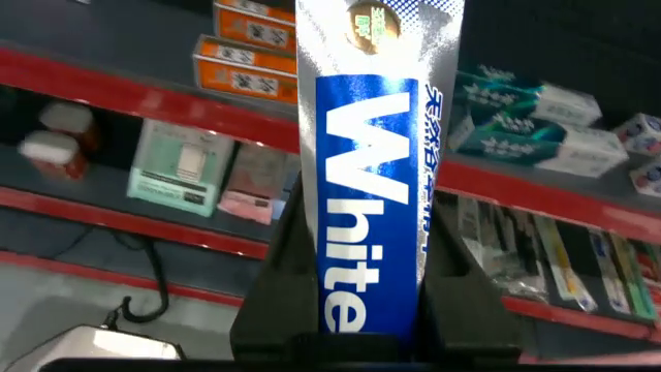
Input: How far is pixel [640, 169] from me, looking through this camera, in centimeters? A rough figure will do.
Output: 46
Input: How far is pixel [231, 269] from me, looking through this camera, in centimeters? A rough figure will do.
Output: 109
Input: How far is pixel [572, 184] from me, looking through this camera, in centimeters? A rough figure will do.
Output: 43
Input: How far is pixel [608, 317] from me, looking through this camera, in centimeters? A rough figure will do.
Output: 81
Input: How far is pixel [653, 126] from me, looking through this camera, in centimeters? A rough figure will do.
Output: 48
